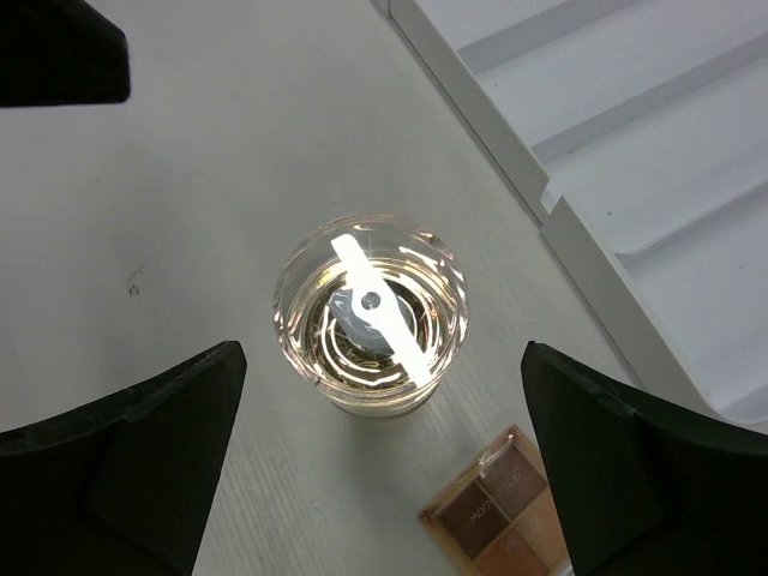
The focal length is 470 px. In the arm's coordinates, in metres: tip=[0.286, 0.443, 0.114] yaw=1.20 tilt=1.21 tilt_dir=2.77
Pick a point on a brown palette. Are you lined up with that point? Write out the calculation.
Brown palette: at (495, 521)
Going straight down, the gripper lands at: (384, 396)
Gap right in the image ≈ 0.053 m
Gap up in the image ≈ -0.059 m
Image right, in the arm's axes = (cos(yaw), sin(yaw)) = (cos(1.20), sin(1.20)) = (0.362, 0.932)
Image up, in the arm's axes = (-sin(yaw), cos(yaw)) = (-0.932, 0.362)
Move = gap right × image right + gap up × image up = 0.053 × (0.362, 0.932) + (-0.059) × (-0.932, 0.362) = (0.074, 0.028) m
New position = tip + move = (0.286, 0.443) + (0.074, 0.028) = (0.360, 0.471) m
Length of the move = √(0.074² + 0.028²) = 0.079 m
Lined up (within 0.02 m)? 0.079 ≥ 0.02, so no
